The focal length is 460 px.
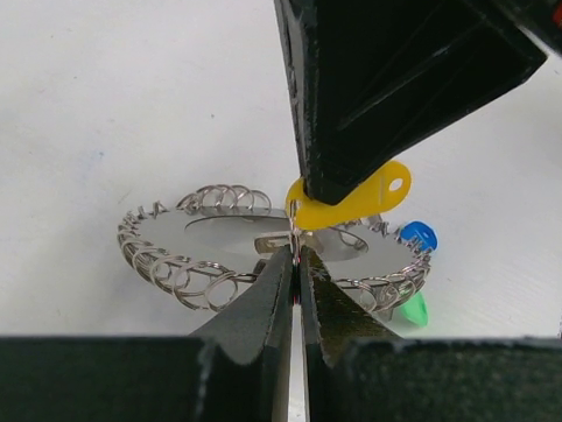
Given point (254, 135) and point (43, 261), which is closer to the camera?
point (43, 261)

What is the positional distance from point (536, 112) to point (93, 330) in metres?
0.360

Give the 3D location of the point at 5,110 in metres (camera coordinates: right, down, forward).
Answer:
(-0.185, -0.067, 0.310)

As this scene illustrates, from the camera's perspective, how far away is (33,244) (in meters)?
0.263

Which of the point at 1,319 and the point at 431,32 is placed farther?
the point at 1,319

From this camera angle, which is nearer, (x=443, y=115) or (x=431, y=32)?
(x=431, y=32)

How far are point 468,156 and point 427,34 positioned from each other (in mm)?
244

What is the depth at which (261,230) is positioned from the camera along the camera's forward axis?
28.5cm

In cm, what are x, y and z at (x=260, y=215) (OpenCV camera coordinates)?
(-1.4, 0.3, 28.7)

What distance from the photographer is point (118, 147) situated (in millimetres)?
302

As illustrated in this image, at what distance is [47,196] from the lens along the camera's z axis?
0.279 meters

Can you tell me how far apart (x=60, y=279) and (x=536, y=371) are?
26.2cm

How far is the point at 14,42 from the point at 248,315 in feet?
1.140

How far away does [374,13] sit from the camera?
10.1cm

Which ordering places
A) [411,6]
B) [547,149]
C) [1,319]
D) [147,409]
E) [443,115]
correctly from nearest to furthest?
1. [147,409]
2. [411,6]
3. [443,115]
4. [1,319]
5. [547,149]

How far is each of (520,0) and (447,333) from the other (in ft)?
0.685

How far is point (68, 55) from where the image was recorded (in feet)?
1.117

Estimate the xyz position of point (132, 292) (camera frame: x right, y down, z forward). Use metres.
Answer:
(-0.082, 0.045, 0.253)

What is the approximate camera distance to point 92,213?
0.275 m

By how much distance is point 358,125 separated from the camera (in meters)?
0.131

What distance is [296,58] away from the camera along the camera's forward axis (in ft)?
0.377

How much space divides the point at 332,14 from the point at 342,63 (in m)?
0.014

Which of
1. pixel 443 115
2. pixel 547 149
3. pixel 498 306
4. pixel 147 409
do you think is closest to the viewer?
pixel 147 409
